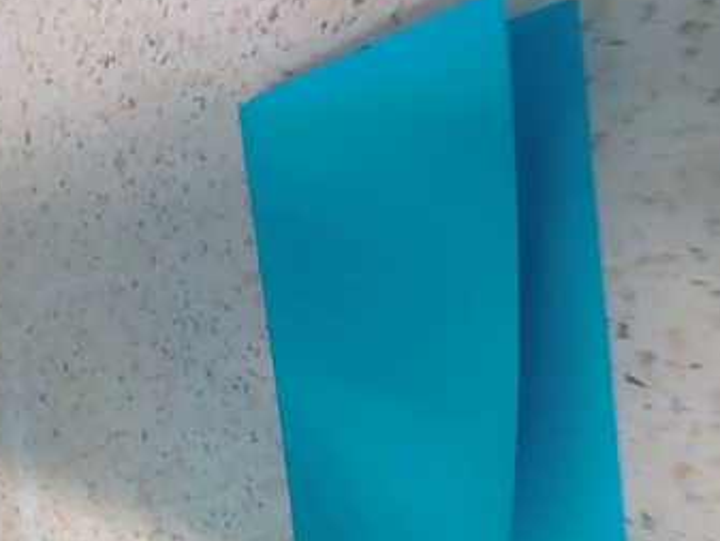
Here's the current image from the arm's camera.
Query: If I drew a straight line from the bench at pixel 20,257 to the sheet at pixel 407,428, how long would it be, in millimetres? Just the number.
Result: 202
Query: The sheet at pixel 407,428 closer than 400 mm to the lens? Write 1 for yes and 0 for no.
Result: 1
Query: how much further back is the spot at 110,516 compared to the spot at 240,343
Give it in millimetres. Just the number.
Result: 62
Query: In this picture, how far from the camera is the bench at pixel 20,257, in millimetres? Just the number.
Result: 333
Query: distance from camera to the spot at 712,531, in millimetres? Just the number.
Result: 162
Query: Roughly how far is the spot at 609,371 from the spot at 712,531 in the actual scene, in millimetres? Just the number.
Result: 36
